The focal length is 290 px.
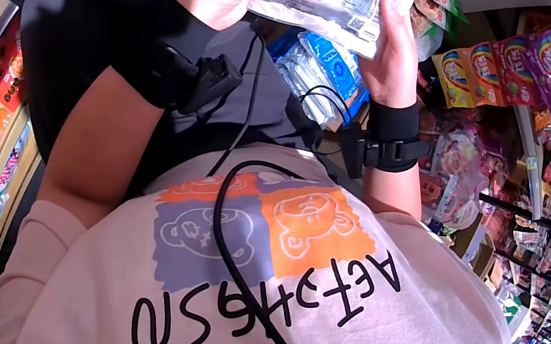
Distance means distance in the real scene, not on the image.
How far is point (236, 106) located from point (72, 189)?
0.789 feet

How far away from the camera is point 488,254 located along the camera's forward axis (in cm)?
185.3

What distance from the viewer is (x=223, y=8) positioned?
207mm

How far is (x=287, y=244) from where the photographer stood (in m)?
0.203

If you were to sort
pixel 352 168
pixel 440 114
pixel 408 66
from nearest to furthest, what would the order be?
pixel 408 66
pixel 352 168
pixel 440 114

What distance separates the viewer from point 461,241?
1446 mm

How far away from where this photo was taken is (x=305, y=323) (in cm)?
16.7

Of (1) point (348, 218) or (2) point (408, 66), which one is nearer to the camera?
(1) point (348, 218)

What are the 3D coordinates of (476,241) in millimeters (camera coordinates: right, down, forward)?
(1351, 486, 1566)

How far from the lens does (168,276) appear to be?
0.565 ft

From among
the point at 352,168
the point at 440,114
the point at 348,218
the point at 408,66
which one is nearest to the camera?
the point at 348,218

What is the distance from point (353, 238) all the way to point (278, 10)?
0.205 m

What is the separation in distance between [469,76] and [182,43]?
737mm

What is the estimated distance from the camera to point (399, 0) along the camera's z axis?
229mm

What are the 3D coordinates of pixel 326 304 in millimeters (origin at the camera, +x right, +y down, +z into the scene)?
(35, 86, 175)

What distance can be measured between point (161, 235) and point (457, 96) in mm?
811

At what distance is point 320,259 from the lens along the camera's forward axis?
194 mm

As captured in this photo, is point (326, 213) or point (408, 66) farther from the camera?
point (408, 66)

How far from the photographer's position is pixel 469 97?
0.659 metres

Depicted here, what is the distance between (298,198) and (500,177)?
1.528 metres

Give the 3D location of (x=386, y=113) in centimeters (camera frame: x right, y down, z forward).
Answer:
(13.0, -6.5, 31.9)

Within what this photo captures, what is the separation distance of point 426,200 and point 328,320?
84.5cm
